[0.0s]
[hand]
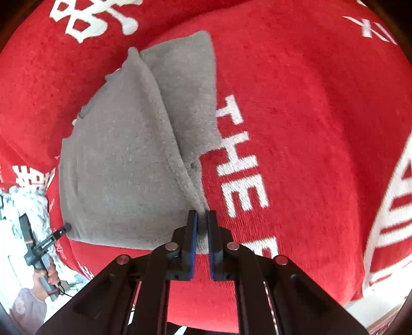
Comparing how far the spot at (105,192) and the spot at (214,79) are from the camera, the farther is the spot at (105,192).
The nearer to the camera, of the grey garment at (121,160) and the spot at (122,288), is the spot at (122,288).
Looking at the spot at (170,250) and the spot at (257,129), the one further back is the spot at (257,129).
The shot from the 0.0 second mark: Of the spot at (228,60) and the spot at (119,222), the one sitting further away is the spot at (119,222).
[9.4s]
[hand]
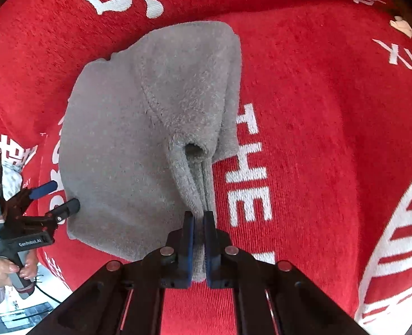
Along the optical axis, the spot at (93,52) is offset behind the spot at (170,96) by 9.0 cm.
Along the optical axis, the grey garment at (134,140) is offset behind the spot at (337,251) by 5.9 cm.
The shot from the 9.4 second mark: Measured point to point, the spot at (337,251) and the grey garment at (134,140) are 22.0 cm apart.
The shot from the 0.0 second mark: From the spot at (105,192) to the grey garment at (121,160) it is 5.0 cm.
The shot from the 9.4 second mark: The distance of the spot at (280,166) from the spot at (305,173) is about 2.3 cm.
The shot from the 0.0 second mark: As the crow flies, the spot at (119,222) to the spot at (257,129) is 16.6 cm.
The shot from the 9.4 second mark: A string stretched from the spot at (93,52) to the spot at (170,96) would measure 27.4 cm.
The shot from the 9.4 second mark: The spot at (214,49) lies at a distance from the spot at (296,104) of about 9.3 cm.
